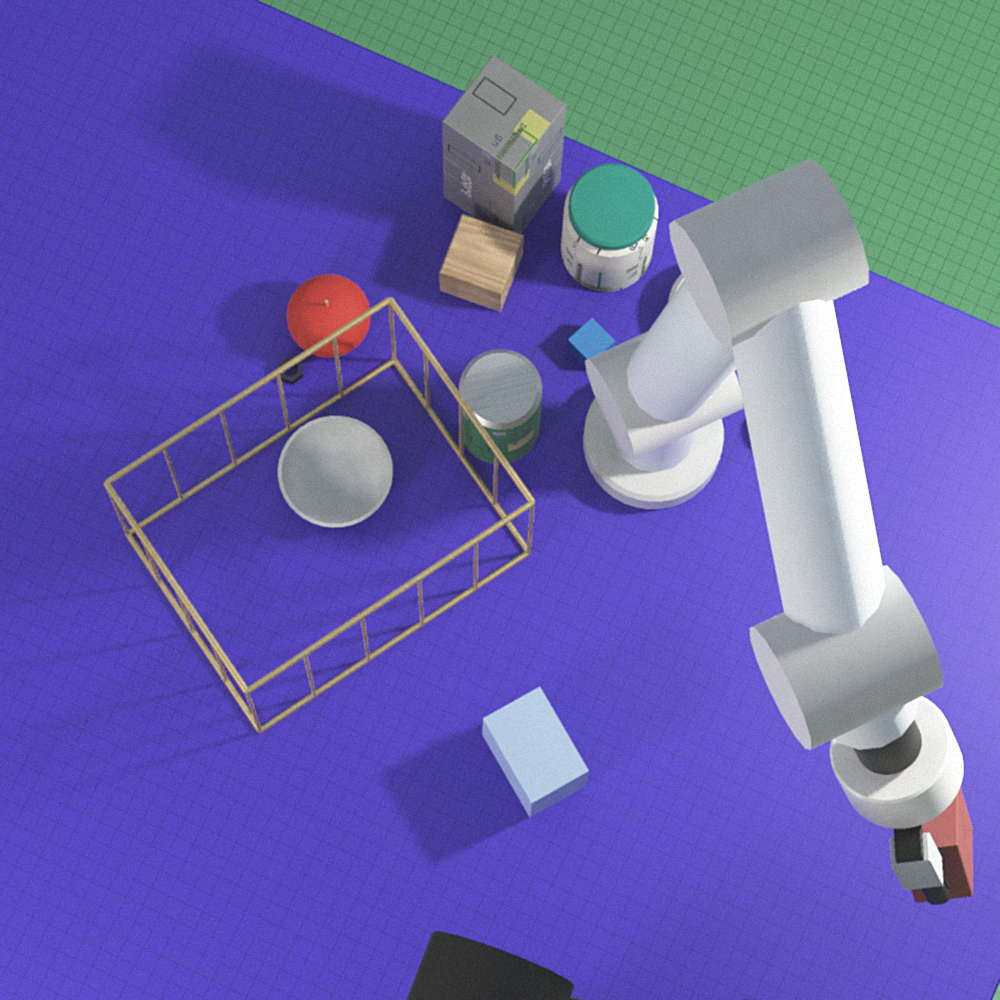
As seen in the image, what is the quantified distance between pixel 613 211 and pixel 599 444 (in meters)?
0.192

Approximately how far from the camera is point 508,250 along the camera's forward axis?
9.518 feet

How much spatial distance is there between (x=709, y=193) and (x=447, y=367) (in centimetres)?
86.2

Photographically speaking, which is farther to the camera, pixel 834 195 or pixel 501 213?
pixel 501 213

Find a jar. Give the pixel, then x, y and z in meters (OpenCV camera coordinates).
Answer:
[609,227], at (0.088, -0.218, 2.834)

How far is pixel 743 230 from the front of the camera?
2.138 m

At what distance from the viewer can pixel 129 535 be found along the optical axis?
2892 millimetres

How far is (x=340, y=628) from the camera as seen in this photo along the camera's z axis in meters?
2.696

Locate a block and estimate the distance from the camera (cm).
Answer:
[535, 752], 278.1 cm

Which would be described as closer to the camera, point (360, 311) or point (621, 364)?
point (621, 364)

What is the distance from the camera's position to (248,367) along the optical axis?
115.43 inches

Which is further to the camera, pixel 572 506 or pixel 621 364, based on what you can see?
pixel 572 506

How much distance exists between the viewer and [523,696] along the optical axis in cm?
279.1

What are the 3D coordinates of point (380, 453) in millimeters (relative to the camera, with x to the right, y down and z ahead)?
(-98, -38, 2894)

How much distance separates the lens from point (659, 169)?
3731 millimetres

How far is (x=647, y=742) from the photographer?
9.390 ft

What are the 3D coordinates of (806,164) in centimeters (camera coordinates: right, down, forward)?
(18.8, -20.6, 216.8)

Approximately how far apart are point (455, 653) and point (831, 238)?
824 millimetres

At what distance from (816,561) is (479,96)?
28.21 inches
